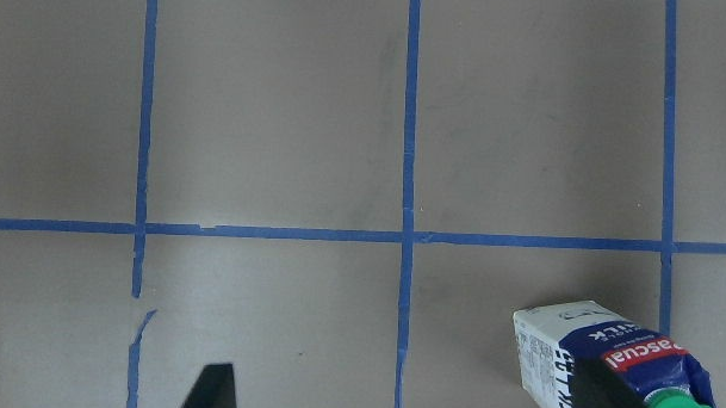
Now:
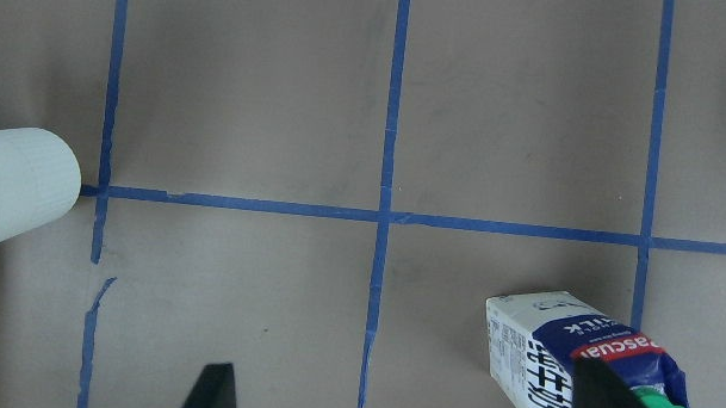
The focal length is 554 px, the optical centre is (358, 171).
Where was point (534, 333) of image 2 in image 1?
[560, 342]
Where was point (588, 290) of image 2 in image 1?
[614, 298]
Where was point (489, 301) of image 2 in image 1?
[516, 314]
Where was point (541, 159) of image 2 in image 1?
[557, 172]
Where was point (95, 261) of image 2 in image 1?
[136, 296]
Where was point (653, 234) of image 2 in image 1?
[675, 239]
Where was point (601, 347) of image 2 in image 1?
[625, 352]
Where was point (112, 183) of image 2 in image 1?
[148, 220]
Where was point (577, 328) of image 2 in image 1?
[602, 335]
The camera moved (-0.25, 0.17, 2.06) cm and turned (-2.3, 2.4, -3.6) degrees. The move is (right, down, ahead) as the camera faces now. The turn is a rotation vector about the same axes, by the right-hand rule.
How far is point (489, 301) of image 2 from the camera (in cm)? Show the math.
In image 1: (516, 314)
Lens distortion: small
Without the rotation = (516, 314) rotated by (2.3, -2.4, 3.6) degrees = (481, 298)
Parallax in x = 481 - 489 = -8 px, too small to triangulate
Estimated depth ≈ 49.0 cm
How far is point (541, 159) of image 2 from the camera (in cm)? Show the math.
In image 1: (557, 172)
Lens distortion: small
Without the rotation = (557, 172) rotated by (2.3, -2.4, 3.6) degrees = (531, 162)
Parallax in x = 531 - 541 = -10 px
Pixels from centre = 531 - 358 = 173 px
Depth = (focal length * move right - pixels from centre * move ahead) / parallax = (554 * (-0.25) - 173 * 2.06) / (-10) = (-138.5 - 356.38) / (-10) = -494.88 / (-10) = 49.5 cm
